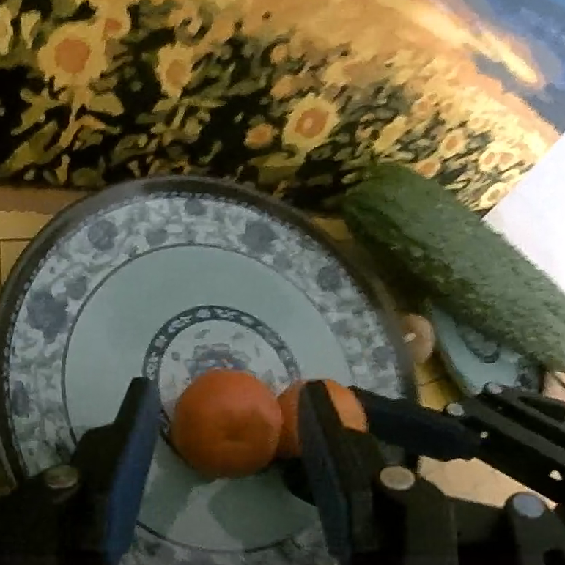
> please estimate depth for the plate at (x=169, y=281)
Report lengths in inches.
7.0in.
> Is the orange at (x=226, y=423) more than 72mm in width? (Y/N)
N.
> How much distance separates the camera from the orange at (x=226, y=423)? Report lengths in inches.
5.0in.
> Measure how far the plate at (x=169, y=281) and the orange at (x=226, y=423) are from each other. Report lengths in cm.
6.9cm.
